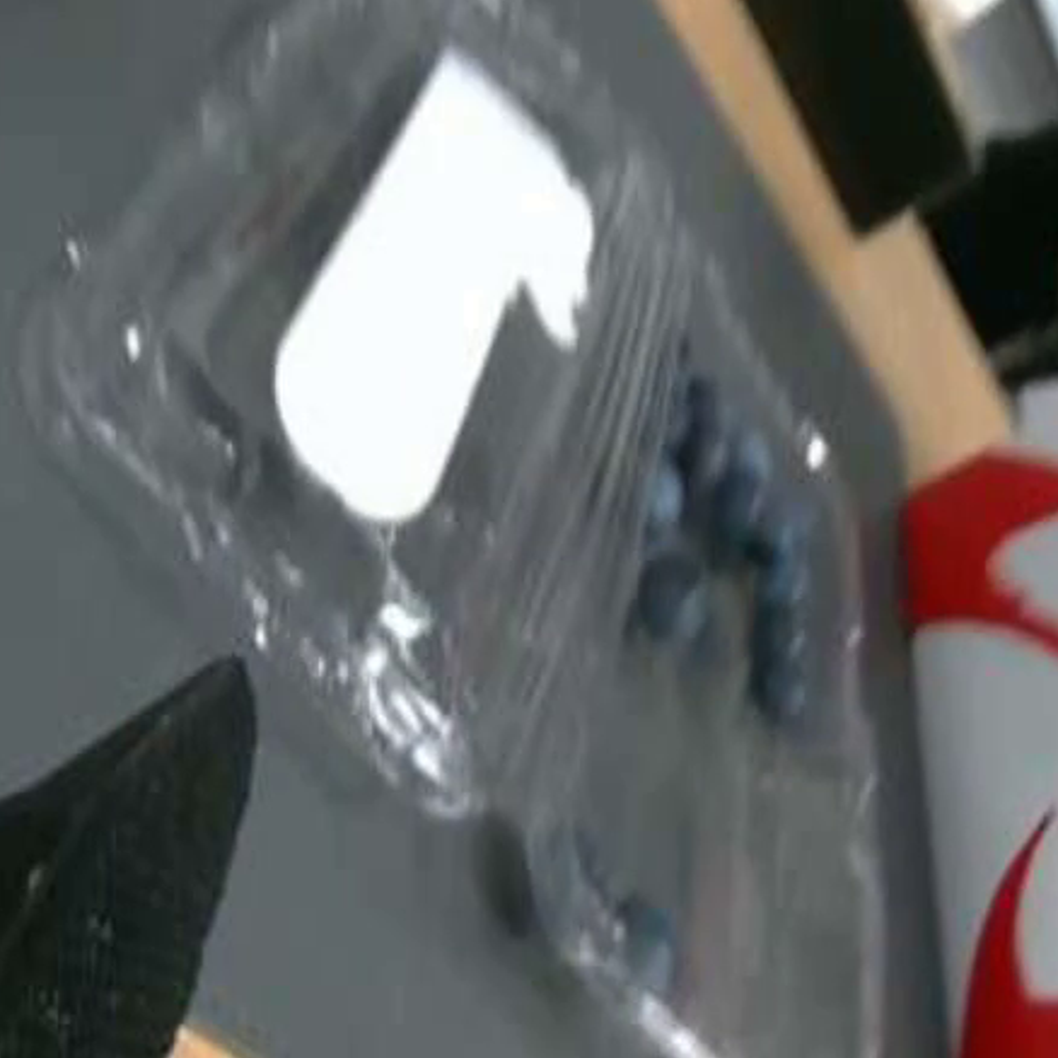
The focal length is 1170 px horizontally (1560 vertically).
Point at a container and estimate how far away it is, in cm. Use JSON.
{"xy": [493, 518], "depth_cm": 27.8}
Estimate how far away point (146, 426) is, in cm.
20.0
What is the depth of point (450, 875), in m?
0.231
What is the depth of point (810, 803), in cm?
37.2
